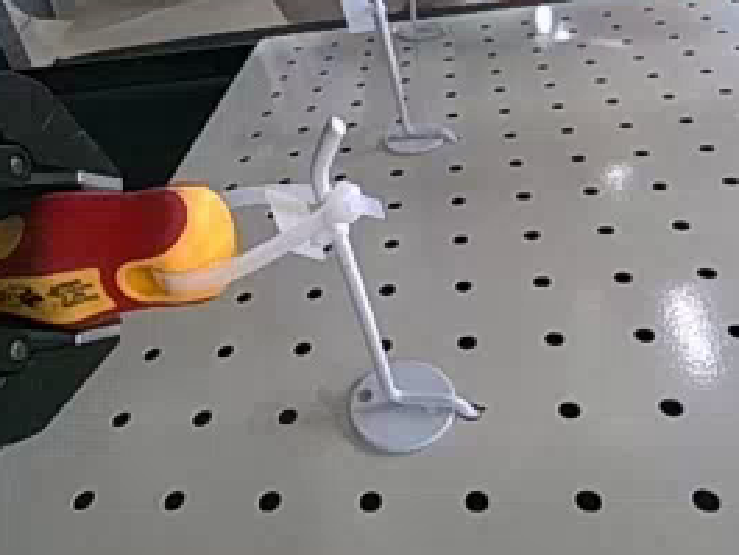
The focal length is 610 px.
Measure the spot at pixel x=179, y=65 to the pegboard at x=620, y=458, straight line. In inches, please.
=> 18.8in.
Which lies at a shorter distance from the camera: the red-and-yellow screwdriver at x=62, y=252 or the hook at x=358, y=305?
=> The red-and-yellow screwdriver.
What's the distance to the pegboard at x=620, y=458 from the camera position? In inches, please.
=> 6.6in.
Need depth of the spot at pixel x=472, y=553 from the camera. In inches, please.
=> 6.1in.
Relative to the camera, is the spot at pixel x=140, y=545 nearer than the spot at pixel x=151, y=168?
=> Yes.
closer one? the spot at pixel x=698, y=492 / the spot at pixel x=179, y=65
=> The spot at pixel x=698, y=492.
